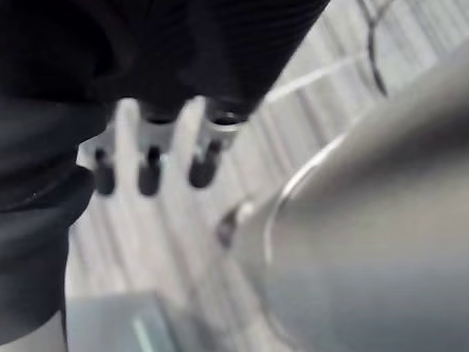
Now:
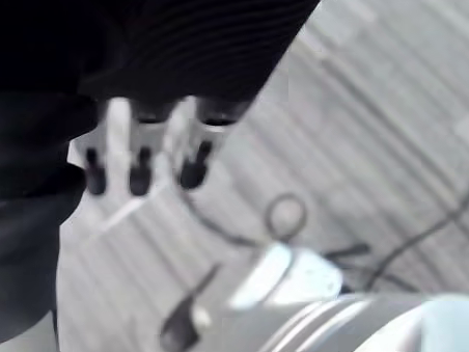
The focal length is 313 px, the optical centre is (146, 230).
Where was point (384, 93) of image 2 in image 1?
out of view
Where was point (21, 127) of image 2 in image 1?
on the gripper
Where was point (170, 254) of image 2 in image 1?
[336, 120]
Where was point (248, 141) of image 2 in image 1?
out of view
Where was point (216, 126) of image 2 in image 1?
on the gripper
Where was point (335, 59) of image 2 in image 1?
out of view
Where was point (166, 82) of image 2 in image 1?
on the gripper
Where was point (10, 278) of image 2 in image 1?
on the gripper
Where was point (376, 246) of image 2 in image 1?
out of view
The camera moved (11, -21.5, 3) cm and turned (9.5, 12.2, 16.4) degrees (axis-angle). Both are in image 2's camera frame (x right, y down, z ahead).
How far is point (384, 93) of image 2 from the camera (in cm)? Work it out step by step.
Same point in image 1: out of view, so can't triangulate
Estimated depth ≈ 57.1 cm
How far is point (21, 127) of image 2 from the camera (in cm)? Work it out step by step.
Same point in image 1: it moves with the camera, so can't triangulate
Estimated depth ≈ 4.9 cm
